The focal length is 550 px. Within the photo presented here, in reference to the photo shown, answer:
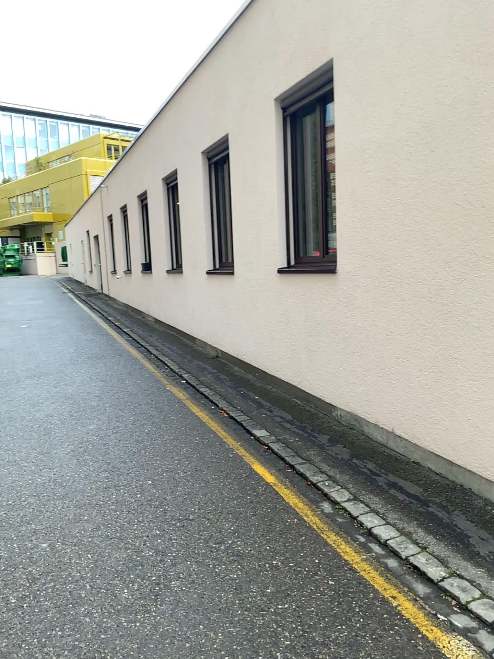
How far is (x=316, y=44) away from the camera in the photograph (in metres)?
4.93

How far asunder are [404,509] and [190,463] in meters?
1.58

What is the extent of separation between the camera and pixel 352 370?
15.1 ft

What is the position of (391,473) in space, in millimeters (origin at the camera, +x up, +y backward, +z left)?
(-1028, -3719, -987)

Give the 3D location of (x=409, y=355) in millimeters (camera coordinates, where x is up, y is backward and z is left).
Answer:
(-234, -3879, -1157)

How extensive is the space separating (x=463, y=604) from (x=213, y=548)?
124 centimetres

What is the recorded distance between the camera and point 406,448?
401 centimetres

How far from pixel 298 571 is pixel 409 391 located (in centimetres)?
169

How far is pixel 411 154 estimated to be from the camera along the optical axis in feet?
11.9

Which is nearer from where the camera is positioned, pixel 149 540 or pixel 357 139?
pixel 149 540

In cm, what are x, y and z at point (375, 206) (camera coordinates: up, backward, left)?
(87, -409, -97)

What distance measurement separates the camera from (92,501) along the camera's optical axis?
11.2 feet

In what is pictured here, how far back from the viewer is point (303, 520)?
324cm

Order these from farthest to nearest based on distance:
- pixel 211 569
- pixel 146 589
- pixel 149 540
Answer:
pixel 149 540 → pixel 211 569 → pixel 146 589

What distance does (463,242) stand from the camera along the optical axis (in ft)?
10.8

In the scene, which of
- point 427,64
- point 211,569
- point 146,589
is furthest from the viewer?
point 427,64

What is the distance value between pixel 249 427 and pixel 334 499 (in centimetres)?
154

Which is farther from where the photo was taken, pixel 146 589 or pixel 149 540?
pixel 149 540

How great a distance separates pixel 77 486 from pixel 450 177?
308 centimetres

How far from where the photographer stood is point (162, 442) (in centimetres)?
450

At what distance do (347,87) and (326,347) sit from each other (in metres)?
2.18

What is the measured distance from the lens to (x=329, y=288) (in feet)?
15.9

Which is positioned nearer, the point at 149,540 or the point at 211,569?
the point at 211,569
